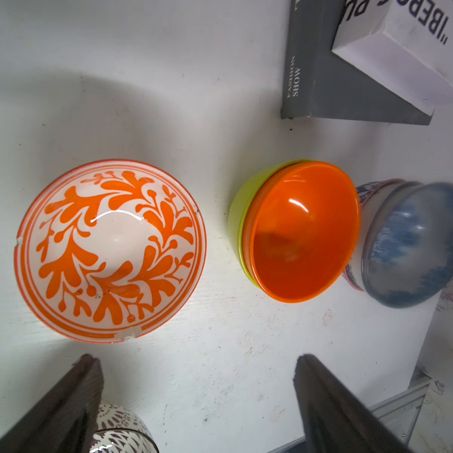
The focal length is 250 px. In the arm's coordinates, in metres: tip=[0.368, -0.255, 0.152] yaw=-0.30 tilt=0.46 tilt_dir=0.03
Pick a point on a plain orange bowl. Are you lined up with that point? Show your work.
Plain orange bowl: at (301, 225)
Where the gripper would land: (133, 240)
Gap right in the image ≈ 0.164 m
Gap up in the image ≈ -0.007 m, ignoring height (the point only appears above the landing spot because of the viewpoint)
Image right, in the arm's axes = (cos(yaw), sin(yaw)) = (cos(-0.30), sin(-0.30)) = (0.955, -0.296)
Image up, in the arm's axes = (-sin(yaw), cos(yaw)) = (0.296, 0.955)
Move = gap right · image right + gap up · image up = 0.164 · (0.955, -0.296) + (-0.007) · (0.296, 0.955) = (0.155, -0.055) m
Goal = tip + move = (0.368, -0.255) + (0.155, -0.055) = (0.523, -0.310) m
Length of the move = √(0.155² + (-0.055)²) = 0.164 m
Lined up (within 0.02 m)? 0.164 ≥ 0.02, so no
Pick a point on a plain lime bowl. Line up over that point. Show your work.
Plain lime bowl: at (246, 194)
Where the gripper would land: (133, 240)
Gap right in the image ≈ 0.088 m
Gap up in the image ≈ 0.033 m
Image right, in the arm's axes = (cos(yaw), sin(yaw)) = (cos(-0.30), sin(-0.30)) = (0.955, -0.296)
Image up, in the arm's axes = (-sin(yaw), cos(yaw)) = (0.296, 0.955)
Move = gap right · image right + gap up · image up = 0.088 · (0.955, -0.296) + 0.033 · (0.296, 0.955) = (0.094, 0.005) m
Goal = tip + move = (0.368, -0.255) + (0.094, 0.005) = (0.462, -0.250) m
Length of the move = √(0.094² + 0.005²) = 0.094 m
Lined up to begin with (within 0.02 m)? 0.094 ≥ 0.02, so no
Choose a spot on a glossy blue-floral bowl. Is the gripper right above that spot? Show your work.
Glossy blue-floral bowl: at (420, 233)
Where the gripper would land: (133, 240)
Gap right in the image ≈ 0.291 m
Gap up in the image ≈ -0.021 m, ignoring height (the point only appears above the landing spot because of the viewpoint)
Image right, in the arm's axes = (cos(yaw), sin(yaw)) = (cos(-0.30), sin(-0.30)) = (0.955, -0.296)
Image up, in the arm's axes = (-sin(yaw), cos(yaw)) = (0.296, 0.955)
Move = gap right · image right + gap up · image up = 0.291 · (0.955, -0.296) + (-0.021) · (0.296, 0.955) = (0.272, -0.106) m
Goal = tip + move = (0.368, -0.255) + (0.272, -0.106) = (0.640, -0.361) m
Length of the move = √(0.272² + (-0.106)²) = 0.292 m
Lined up (within 0.02 m)? 0.292 ≥ 0.02, so no
